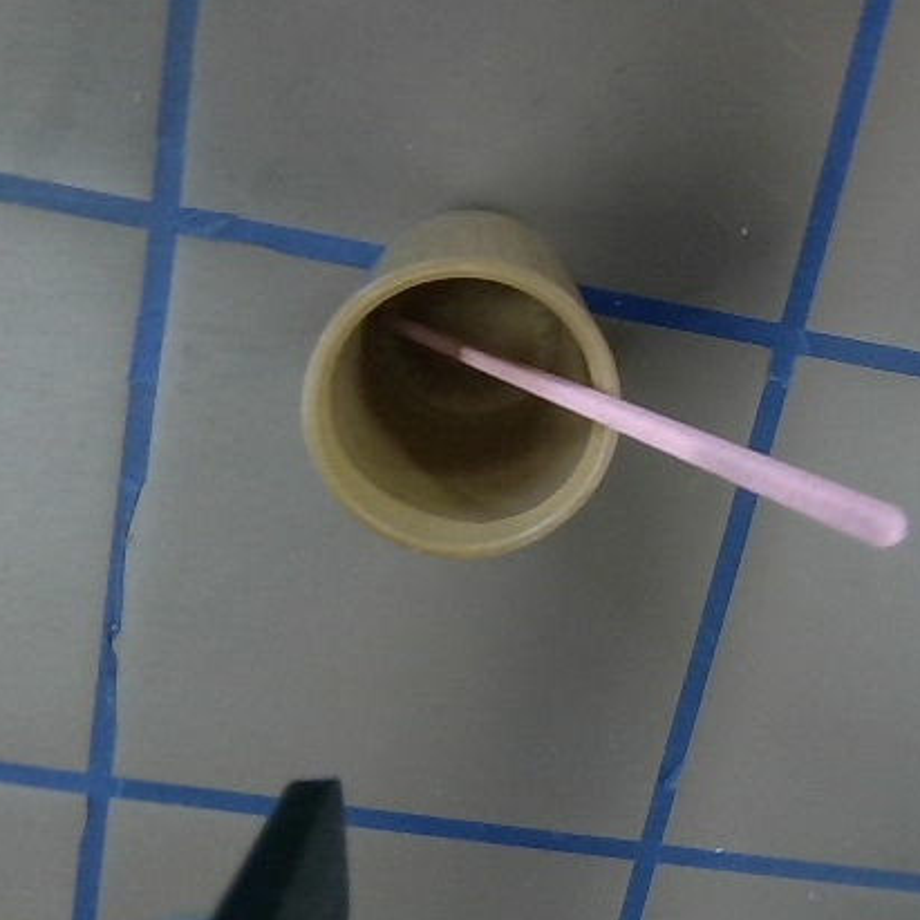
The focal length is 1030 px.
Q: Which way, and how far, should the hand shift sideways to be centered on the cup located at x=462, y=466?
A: left: 0.050 meters
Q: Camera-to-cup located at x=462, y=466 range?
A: 0.336 meters
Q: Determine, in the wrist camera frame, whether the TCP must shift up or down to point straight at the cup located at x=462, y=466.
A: up
